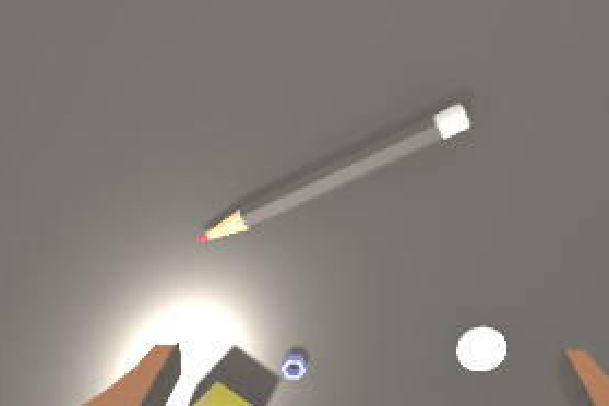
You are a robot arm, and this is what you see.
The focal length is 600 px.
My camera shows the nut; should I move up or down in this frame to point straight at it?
Down, as the camera sees it.
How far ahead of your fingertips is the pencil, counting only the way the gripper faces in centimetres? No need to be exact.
11 centimetres.
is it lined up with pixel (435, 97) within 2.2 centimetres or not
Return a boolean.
False
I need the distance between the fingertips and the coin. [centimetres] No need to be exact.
The gap is 15 centimetres.
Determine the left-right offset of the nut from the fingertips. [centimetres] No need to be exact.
Estimate: 3 centimetres left.
